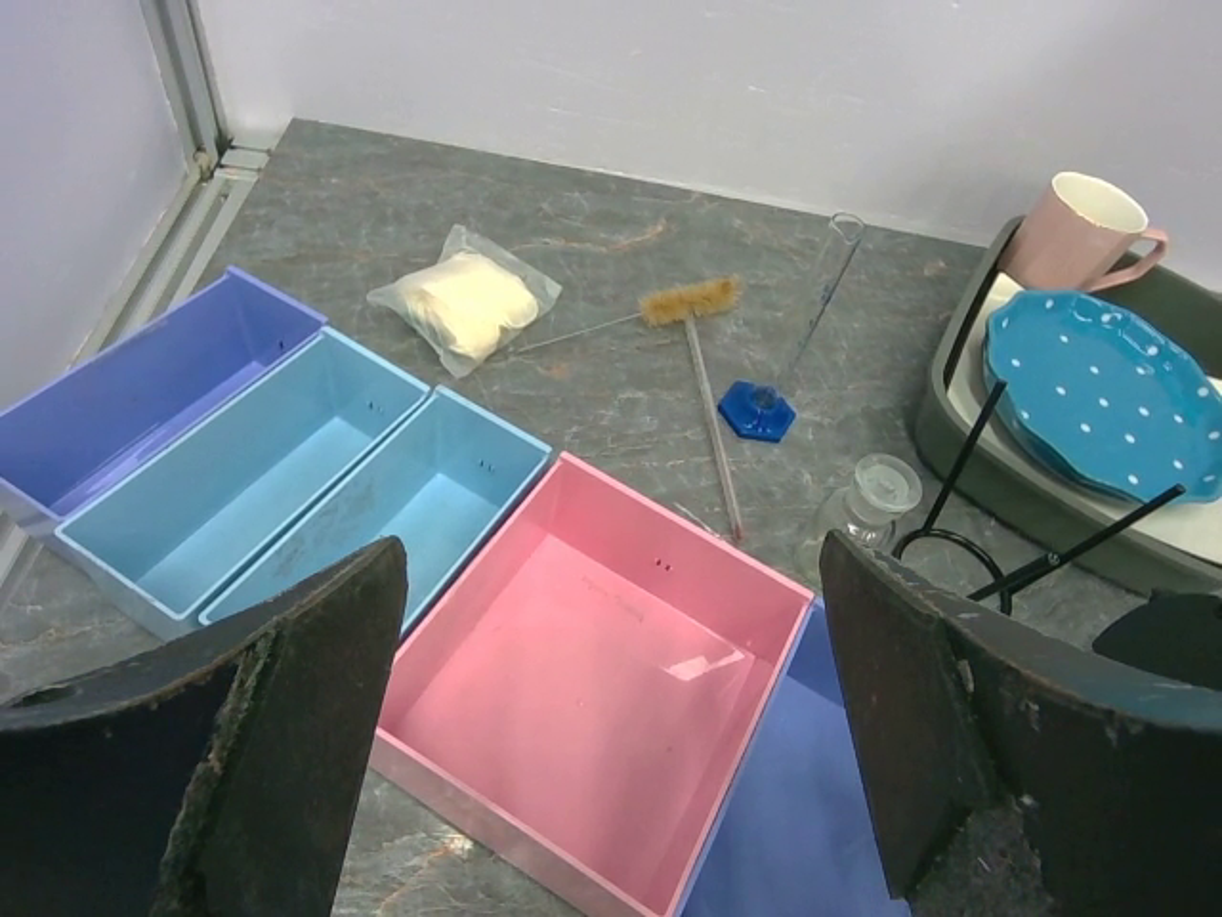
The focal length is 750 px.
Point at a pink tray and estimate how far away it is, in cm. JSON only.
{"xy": [579, 696], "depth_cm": 39.4}
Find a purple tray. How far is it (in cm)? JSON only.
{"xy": [111, 411], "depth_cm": 41.0}
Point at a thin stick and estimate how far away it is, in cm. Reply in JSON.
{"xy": [690, 323], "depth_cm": 59.1}
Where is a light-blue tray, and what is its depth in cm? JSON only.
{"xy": [172, 535], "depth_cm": 39.2}
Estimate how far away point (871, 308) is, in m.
0.655
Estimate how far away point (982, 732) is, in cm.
8.4
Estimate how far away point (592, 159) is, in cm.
70.0
